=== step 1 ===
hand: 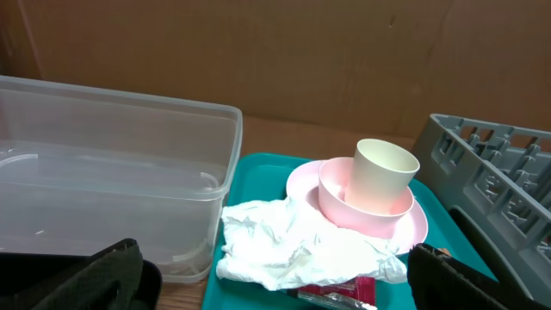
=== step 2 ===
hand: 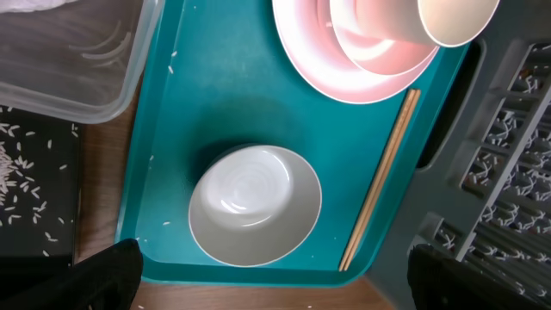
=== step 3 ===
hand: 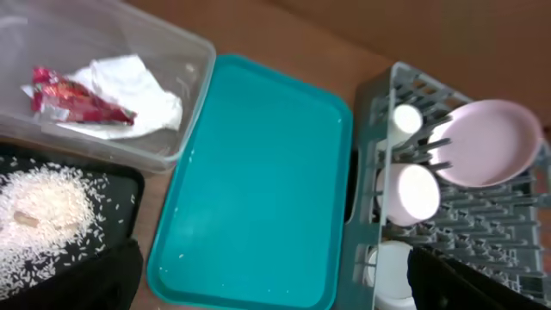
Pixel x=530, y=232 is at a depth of 25.1 inches.
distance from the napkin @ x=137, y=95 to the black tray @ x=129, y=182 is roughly 5.1 inches
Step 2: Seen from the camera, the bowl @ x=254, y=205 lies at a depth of 11.6 inches.
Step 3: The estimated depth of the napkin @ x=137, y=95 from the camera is 16.2 inches.
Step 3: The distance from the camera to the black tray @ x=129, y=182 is 15.9 inches.
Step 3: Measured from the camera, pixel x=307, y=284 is 18.3 inches away.
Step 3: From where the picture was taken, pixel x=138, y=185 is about 16.0 inches away.
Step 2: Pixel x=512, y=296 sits 2.4 inches from the camera.
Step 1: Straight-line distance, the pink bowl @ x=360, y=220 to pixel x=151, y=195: 8.8 inches.
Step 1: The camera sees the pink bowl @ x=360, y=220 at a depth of 12.6 inches.
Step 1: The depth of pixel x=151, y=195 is 8.3 inches.
